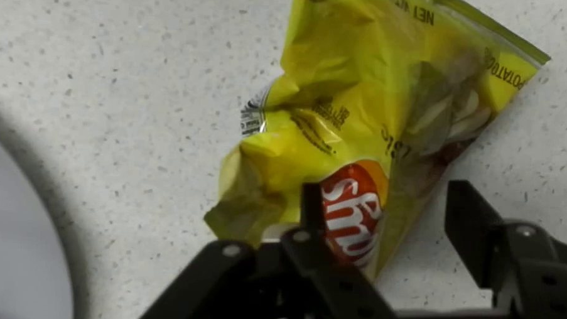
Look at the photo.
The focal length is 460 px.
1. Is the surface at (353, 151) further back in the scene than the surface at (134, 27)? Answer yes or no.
no
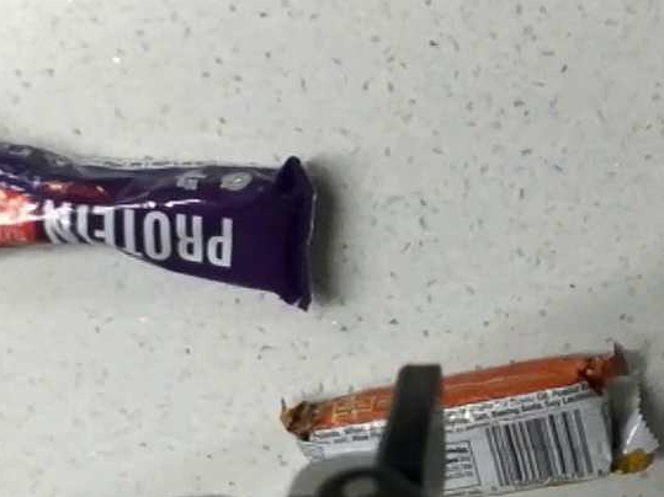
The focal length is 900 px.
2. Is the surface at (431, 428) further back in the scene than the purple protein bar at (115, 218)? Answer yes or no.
no
